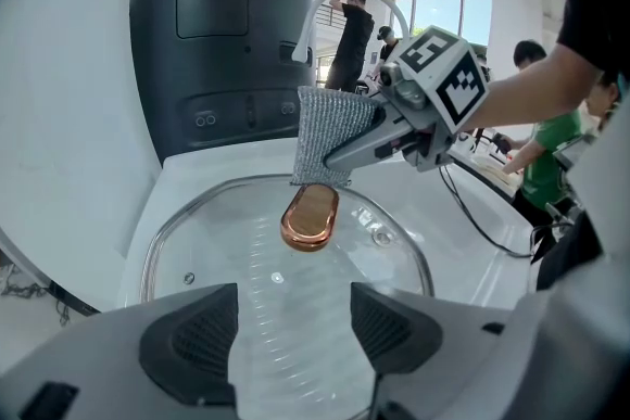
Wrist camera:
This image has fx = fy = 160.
<question>How far off is the cloth seen at (328,136) from whoever took this picture, in meters? Roughly is fine.</question>
<answer>~0.18m</answer>
<question>How far off is the knob seen at (309,217) from whoever took this picture, in meters? Roughly is fine.</question>
<answer>~0.12m</answer>
<question>Set the gripper width for the knob seen at (309,217): how wide is it, in meters? Roughly is fine.</question>
<answer>~0.04m</answer>
<question>What's the straight distance from the knob seen at (309,217) over to the cloth seen at (328,136), in meters? Roughly is fine.</question>
<answer>~0.11m</answer>
